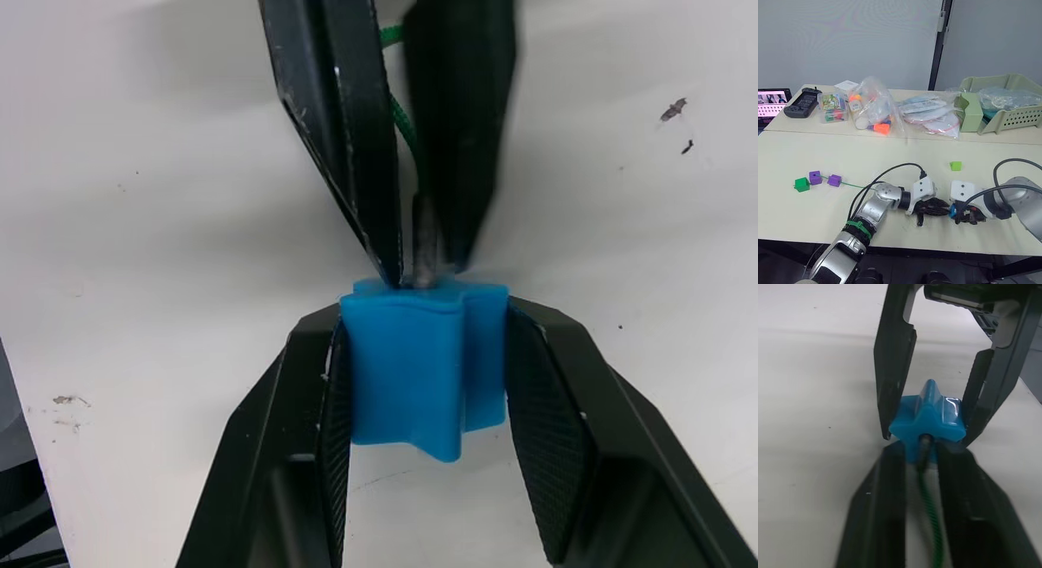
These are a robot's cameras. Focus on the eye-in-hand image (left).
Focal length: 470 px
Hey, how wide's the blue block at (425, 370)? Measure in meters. The physical width of the blue block at (425, 370) comes out to 0.029 meters.
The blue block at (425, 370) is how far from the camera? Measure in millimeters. The distance between the lens and the blue block at (425, 370) is 80 millimeters.
